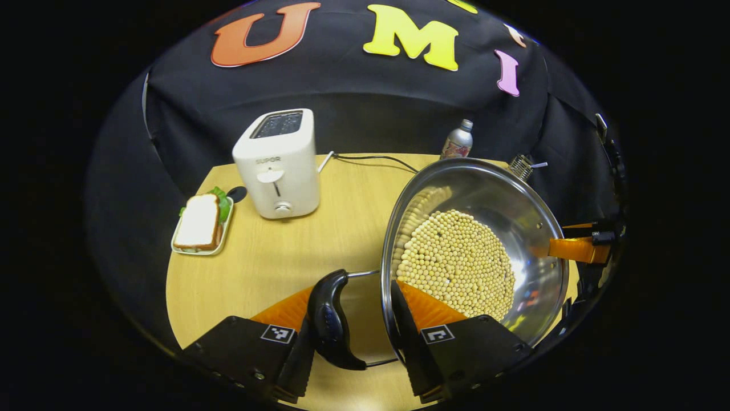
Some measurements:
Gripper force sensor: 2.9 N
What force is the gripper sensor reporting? 2.9 N
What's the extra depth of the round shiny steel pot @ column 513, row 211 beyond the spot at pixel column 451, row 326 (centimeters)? 13.0
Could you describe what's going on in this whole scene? A gripper is at a shiny metal pot holding many small, round, beige bean-like pieces. A white toaster and a sandwich on a small plate are on the table to the left, and a bottle stands behind the pot. Colourful letters hang on a dark cloth backdrop.
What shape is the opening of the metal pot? Round
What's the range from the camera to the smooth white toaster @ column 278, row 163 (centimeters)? 21.2
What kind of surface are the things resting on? They are on a light wooden table.
